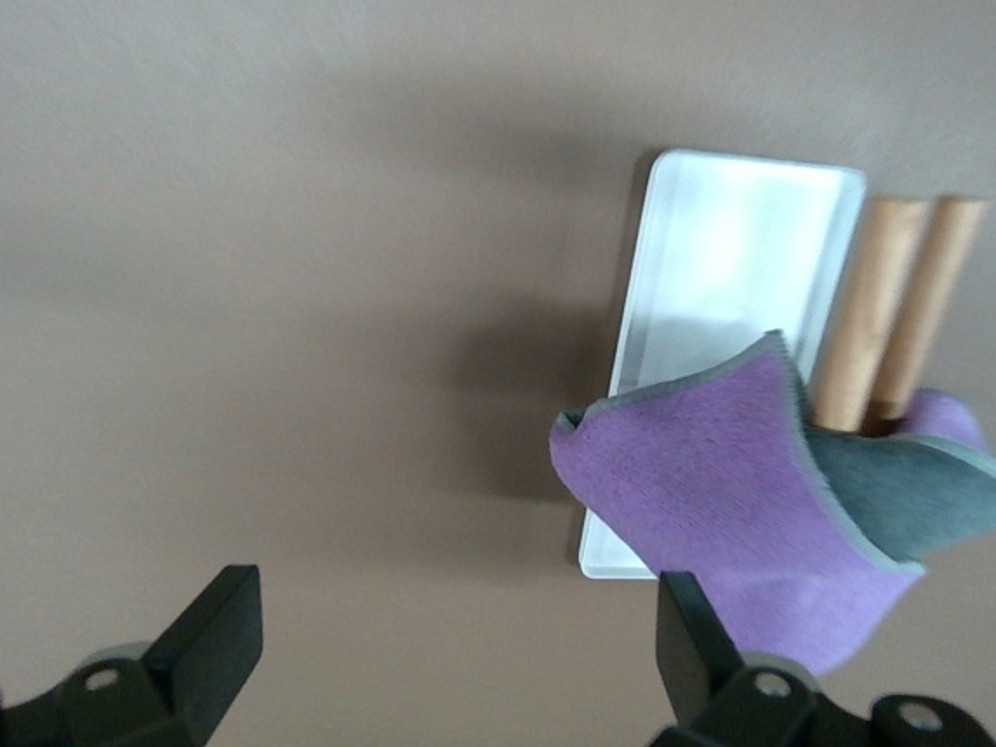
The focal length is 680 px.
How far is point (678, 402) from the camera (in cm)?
25.8
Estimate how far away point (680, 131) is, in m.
0.307
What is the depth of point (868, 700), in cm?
47.4
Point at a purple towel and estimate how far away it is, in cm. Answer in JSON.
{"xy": [697, 469], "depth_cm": 24.6}
